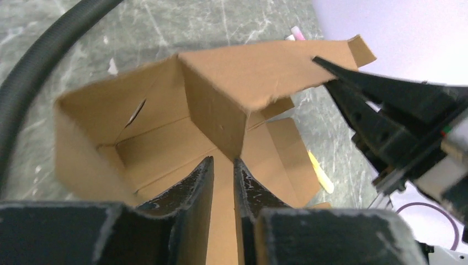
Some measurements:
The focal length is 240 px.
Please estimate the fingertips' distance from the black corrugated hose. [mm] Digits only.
206
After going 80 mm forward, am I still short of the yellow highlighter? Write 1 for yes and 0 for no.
1
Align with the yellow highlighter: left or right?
right
